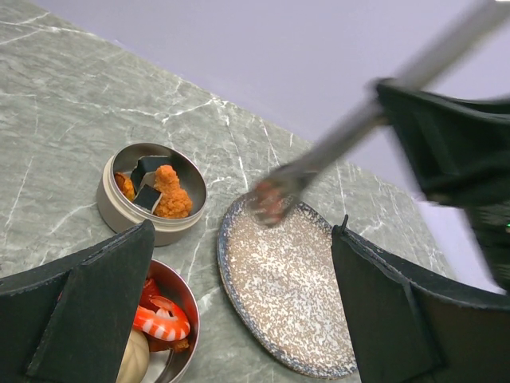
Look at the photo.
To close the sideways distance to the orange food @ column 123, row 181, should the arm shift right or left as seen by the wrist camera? left
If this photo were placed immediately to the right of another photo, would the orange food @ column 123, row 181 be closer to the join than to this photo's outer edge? yes
